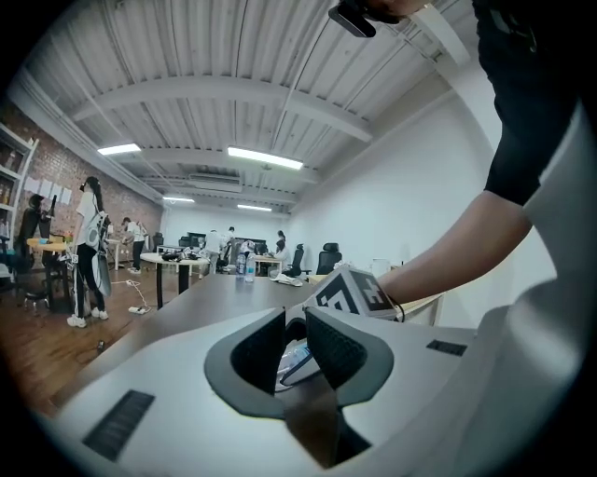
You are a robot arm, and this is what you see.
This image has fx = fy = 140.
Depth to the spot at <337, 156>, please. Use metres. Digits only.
2.70

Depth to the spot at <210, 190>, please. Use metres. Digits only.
4.15

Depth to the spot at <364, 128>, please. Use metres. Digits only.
1.67

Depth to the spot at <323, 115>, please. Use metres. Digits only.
1.46

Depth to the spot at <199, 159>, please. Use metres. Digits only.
2.47

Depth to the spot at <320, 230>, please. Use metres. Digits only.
3.48

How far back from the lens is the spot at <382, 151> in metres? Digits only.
1.73

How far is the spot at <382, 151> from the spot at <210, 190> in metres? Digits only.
4.84

